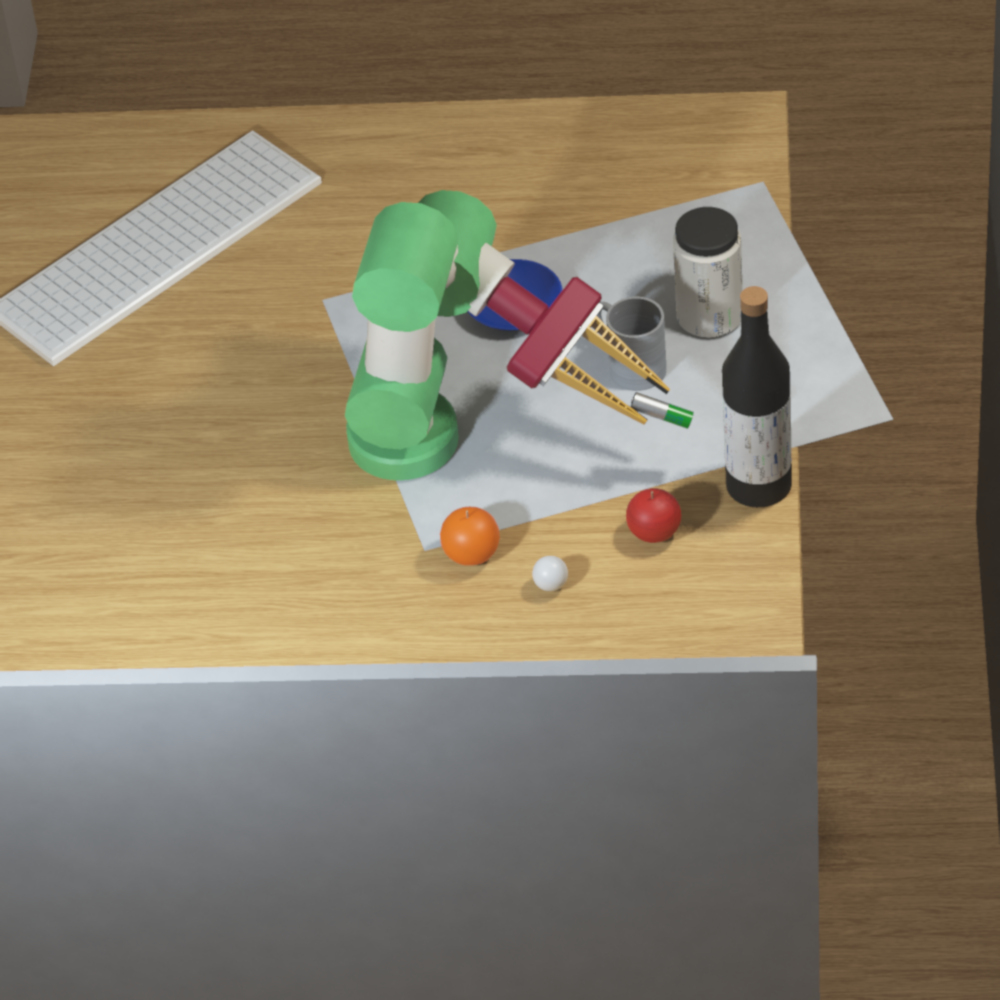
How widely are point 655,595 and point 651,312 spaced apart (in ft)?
1.257

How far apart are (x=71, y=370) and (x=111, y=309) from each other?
98mm

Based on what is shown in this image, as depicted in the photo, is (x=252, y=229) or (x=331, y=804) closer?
(x=331, y=804)

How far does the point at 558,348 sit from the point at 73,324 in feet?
2.145

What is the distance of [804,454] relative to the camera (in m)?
5.371

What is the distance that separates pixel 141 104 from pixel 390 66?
1.351 feet

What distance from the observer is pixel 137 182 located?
4626 millimetres

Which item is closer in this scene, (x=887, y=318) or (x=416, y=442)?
(x=416, y=442)

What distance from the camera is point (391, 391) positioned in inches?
163.32

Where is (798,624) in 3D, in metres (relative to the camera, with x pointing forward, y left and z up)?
(4.060, -0.330, -0.138)

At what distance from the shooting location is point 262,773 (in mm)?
3926

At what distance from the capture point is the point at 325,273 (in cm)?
449.0

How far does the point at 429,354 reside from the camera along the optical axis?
4157 millimetres

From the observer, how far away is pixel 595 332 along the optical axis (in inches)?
163.69

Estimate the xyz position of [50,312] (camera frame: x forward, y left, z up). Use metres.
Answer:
(4.453, 0.545, 0.227)

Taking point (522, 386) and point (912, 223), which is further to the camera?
point (912, 223)

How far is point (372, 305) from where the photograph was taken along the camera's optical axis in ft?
13.288
